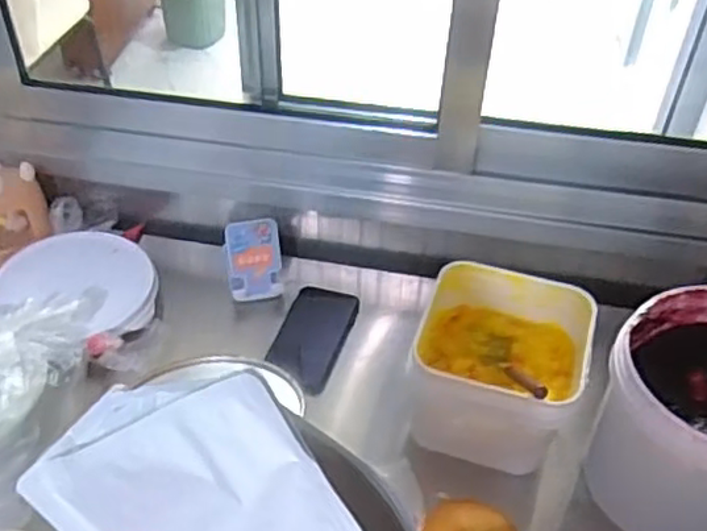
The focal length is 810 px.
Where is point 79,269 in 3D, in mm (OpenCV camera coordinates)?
(-338, 5, 984)

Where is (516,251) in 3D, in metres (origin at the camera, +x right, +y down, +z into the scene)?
(0.201, -0.016, 1.017)

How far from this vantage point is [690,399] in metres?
0.792

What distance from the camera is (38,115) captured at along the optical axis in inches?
40.91

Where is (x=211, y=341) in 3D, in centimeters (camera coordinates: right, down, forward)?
(-16.8, 9.0, 94.0)

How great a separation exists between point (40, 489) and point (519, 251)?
2.415ft

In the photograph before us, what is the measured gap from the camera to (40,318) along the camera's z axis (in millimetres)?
861

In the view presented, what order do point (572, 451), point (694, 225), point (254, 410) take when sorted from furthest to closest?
point (694, 225) > point (572, 451) > point (254, 410)

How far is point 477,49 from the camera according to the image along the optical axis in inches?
33.79

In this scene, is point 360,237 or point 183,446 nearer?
point 183,446

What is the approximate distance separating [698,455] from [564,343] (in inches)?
8.86

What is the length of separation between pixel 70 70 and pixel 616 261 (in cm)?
202.4

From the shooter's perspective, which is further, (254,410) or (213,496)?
(213,496)

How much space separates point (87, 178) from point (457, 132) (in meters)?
0.514

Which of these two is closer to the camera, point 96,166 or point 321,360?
point 321,360

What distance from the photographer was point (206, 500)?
32.2cm

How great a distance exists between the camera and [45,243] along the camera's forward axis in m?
1.004

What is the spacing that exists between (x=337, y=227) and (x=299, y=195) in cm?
6.4

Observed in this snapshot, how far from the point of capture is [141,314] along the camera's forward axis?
95.0 centimetres

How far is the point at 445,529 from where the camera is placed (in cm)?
76.0

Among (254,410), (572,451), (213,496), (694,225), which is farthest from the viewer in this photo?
(694,225)

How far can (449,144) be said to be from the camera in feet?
3.072

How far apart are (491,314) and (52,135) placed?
2.062 ft
